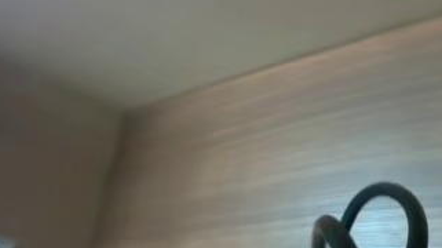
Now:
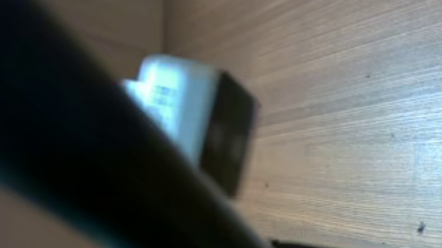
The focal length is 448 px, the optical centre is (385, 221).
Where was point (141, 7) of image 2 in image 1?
[101, 121]
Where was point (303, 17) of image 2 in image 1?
[246, 145]
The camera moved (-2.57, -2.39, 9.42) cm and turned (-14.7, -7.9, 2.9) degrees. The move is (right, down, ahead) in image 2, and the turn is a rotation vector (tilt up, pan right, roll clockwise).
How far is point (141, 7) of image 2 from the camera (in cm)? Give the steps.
Match in image 1: (101, 121)
Lens distortion: small
With the camera's turn undone = (101, 121) rotated by (14.7, 7.9, -2.9) degrees = (154, 17)
Parallax in x = 154 − 141 = 13 px
Pixels from centre = 154 − 385 = -231 px
Depth = (focal length × move right − pixels from centre × move ahead) / parallax = (448 × (-2.57) − (-231) × 9.42) / 13 = (-1151.36 − (-2176.02)) / 13 = 1024.66 / 13 = 78.8 cm
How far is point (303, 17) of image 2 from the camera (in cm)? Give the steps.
Match in image 1: (246, 145)
Lens distortion: small
With the camera's turn undone = (246, 145) rotated by (14.7, 7.9, -2.9) degrees = (297, 30)
Parallax in y = 30 − 17 = 13 px
Pixels from centre = 30 − 221 = -191 px
Depth = (focal length × move down − pixels from centre × move ahead) / parallax = (448 × (-2.39) − (-191) × 9.42) / 13 = (-1070.72 − (-1799.22)) / 13 = 728.5 / 13 = 56.0 cm
